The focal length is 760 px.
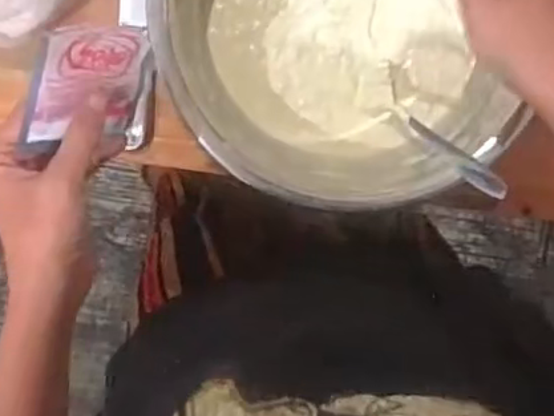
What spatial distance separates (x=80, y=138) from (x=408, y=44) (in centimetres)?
28.4

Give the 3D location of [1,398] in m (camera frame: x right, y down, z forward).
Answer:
(-0.145, 0.100, 0.405)

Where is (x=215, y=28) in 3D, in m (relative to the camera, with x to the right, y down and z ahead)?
(-0.047, -0.139, 0.578)

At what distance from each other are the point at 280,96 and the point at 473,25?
21.2 cm

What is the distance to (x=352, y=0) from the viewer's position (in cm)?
57.2

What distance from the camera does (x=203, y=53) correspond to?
1.881ft

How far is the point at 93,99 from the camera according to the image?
432mm

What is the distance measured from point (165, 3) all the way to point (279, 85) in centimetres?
12.0

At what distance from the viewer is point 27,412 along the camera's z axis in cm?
41.2

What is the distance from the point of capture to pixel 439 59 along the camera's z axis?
1.914 feet

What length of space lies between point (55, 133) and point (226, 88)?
0.590 ft

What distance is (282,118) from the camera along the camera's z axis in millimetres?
588

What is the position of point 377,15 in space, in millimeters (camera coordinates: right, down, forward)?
(77, -148, 577)

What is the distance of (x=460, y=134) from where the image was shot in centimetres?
55.8

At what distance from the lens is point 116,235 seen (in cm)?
140.6

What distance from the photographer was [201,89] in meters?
0.55

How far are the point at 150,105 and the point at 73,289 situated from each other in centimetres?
22.5
